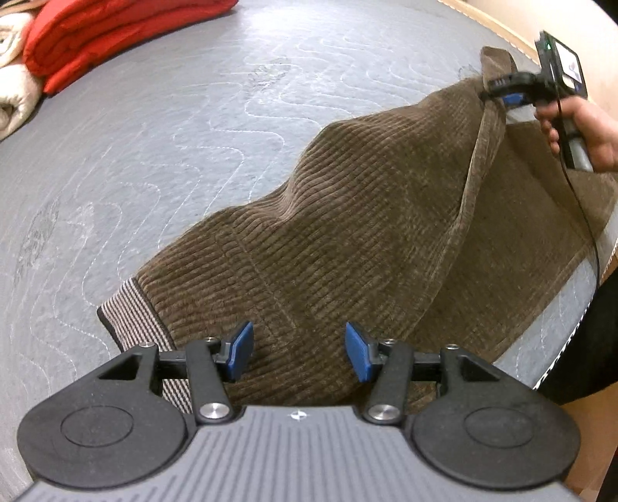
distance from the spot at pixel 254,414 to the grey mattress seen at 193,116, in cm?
38.8 centimetres.

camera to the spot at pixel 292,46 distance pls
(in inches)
16.8 inches.

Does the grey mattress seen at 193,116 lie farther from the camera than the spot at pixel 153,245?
Yes.

